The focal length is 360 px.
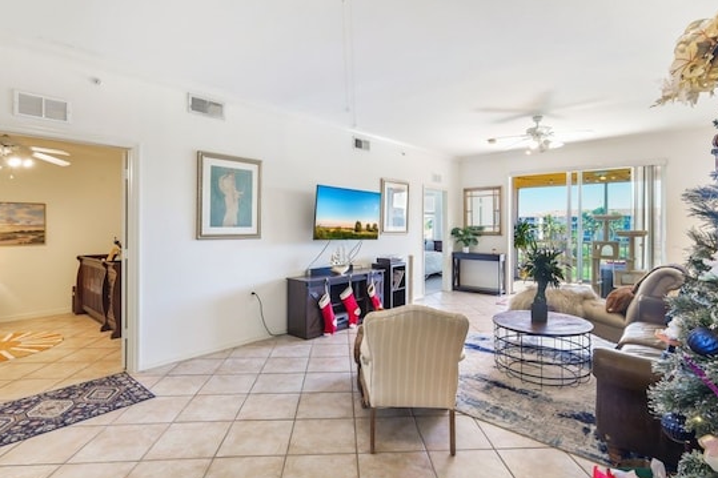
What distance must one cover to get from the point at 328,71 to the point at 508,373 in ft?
10.6

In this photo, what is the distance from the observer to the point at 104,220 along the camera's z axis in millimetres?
6067

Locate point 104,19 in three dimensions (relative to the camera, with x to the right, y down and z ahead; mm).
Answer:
(-1729, -1498, 2391)

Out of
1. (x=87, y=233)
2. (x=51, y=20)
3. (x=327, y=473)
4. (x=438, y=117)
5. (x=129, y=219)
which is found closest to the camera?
(x=327, y=473)

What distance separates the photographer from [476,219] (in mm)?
7507

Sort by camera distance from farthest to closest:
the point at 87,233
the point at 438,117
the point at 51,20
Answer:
the point at 87,233 → the point at 438,117 → the point at 51,20

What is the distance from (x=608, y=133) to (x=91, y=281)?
799 centimetres

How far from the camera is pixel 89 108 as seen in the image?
300cm

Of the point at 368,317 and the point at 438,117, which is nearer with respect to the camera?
the point at 368,317

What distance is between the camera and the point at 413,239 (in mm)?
6483

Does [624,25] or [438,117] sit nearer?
[624,25]

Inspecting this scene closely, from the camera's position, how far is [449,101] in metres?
4.01

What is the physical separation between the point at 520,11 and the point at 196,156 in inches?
123

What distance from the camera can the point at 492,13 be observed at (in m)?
2.30

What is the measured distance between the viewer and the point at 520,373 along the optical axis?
3.31 meters

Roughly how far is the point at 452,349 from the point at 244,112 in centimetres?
337

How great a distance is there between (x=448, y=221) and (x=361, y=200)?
2.92 metres

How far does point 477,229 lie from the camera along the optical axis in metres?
7.40

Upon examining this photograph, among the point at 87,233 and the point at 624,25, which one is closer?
the point at 624,25

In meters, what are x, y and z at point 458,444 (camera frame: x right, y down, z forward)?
(0.63, 1.29, 2.30)

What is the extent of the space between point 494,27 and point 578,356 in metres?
3.26

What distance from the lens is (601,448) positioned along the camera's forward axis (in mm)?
2210

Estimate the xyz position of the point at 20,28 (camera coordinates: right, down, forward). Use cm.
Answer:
(-237, -148, 248)
